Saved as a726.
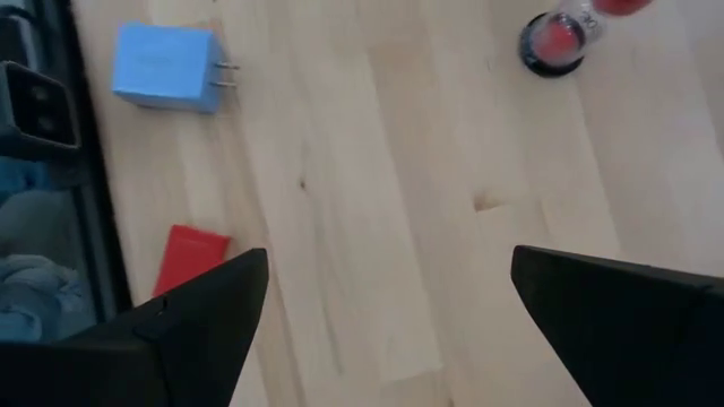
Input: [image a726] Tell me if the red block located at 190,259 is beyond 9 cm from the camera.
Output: Yes.
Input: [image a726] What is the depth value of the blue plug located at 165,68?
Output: Around 22.2 cm.
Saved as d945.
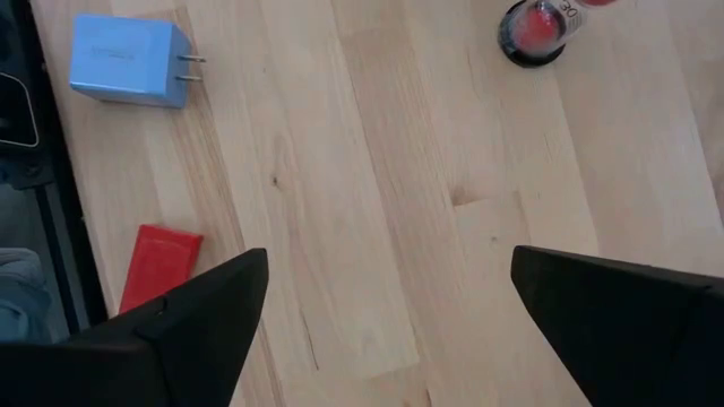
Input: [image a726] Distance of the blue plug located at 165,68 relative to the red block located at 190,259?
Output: Around 11.8 cm.
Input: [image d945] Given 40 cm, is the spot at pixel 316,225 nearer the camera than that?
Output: Yes.
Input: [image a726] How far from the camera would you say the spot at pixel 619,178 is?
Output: Around 26.0 cm.
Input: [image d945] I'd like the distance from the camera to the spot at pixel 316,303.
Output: Around 24.3 cm.
